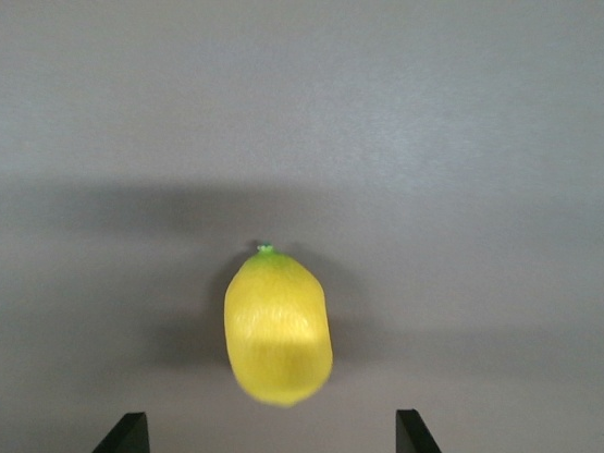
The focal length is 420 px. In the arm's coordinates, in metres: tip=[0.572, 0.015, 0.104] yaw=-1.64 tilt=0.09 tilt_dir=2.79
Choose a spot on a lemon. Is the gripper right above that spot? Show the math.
Lemon: at (274, 315)
Spot straight below the gripper: (280, 363)
Error right in the picture ≈ -0.003 m
Error up in the picture ≈ 0.024 m
Picture right, in the arm's axes = (cos(yaw), sin(yaw)) = (cos(-1.64), sin(-1.64)) = (-0.069, -0.998)
Picture up, in the arm's axes = (-sin(yaw), cos(yaw)) = (0.998, -0.069)
Move = error right * picture right + error up * picture up = -0.003 * (-0.069, -0.998) + 0.024 * (0.998, -0.069) = (0.024, 0.001) m
Target = tip + move = (0.572, 0.015) + (0.024, 0.001) = (0.596, 0.016) m
Length of the move = sqrt(0.024^2 + 0.001^2) = 0.024 m
Lined up (within 0.02 m)? 0.024 >= 0.02, so no
